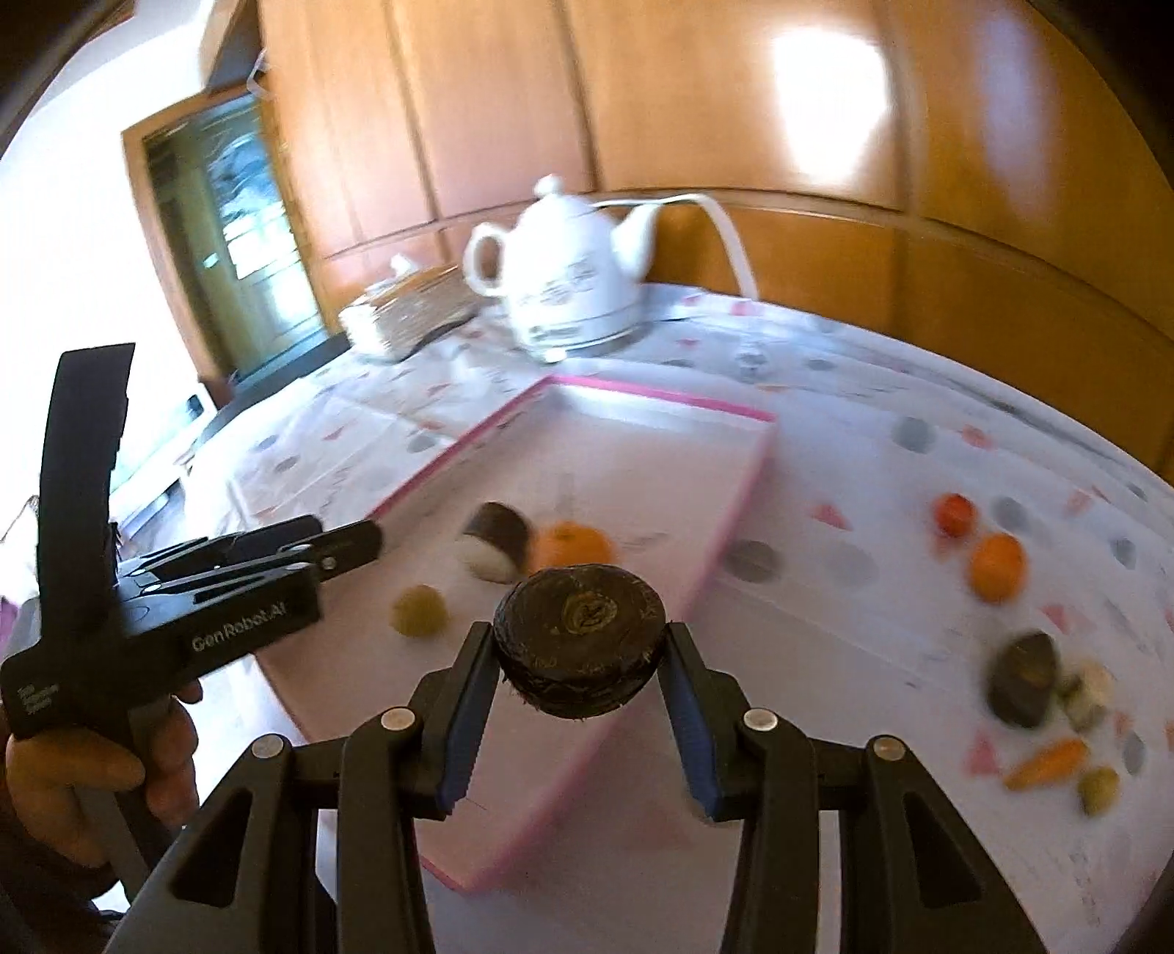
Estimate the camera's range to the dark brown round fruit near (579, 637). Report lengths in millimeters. 102 mm.
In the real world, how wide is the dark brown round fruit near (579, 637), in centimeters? 3.9 cm.
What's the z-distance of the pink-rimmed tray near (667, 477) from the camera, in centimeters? 27.7 cm.
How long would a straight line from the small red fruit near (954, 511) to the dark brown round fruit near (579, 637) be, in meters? 0.249 m.
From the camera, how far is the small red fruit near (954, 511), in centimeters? 20.1 cm.
